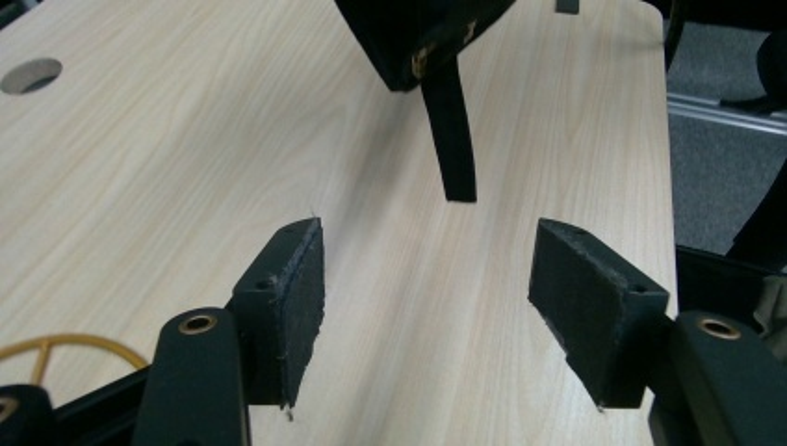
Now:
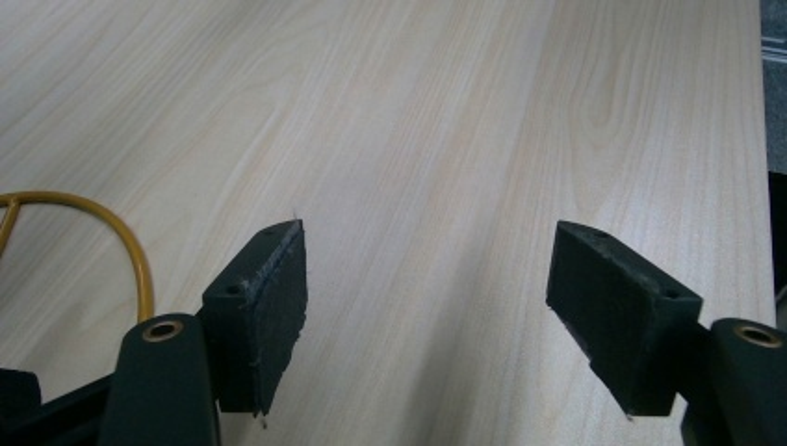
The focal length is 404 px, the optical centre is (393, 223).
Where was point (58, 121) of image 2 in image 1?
[81, 260]
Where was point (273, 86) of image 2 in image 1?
[276, 225]
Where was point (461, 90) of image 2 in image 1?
[436, 230]
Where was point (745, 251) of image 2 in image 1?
hidden
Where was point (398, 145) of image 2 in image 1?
[385, 285]
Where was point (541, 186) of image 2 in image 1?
[504, 323]
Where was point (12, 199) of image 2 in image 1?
[43, 342]
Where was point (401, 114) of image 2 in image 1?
[387, 254]
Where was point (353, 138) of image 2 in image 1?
[347, 278]
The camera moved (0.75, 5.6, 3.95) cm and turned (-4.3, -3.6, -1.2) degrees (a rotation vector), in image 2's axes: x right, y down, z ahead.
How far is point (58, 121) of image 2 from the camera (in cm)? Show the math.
Match in image 1: (81, 260)
Lens distortion: small
Corrected for the turn = (81, 260) rotated by (4.3, 3.6, 1.2) degrees = (120, 223)
Parallax in y = 223 − 121 = 102 px
Pixels from centre = 223 − 223 = 0 px
Depth = (focal length × move down − pixels from centre × move ahead) ÷ parallax = (404 × 5.6 − 0 × 3.95) ÷ 102 = (2262.4 − 0) ÷ 102 = 2262.4 ÷ 102 = 22.2 cm
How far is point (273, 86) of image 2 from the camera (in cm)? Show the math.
Match in image 1: (276, 225)
Lens distortion: small
Corrected for the turn = (276, 225) rotated by (4.3, 3.6, 1.2) degrees = (303, 193)
Parallax in y = 193 − 86 = 107 px
Pixels from centre = 193 − 223 = -30 px
Depth = (focal length × move down − pixels from centre × move ahead) ÷ parallax = (404 × 5.6 − (-30) × 3.95) ÷ 107 = (2262.4 − (-118.5)) ÷ 107 = 2380.9 ÷ 107 = 22.3 cm
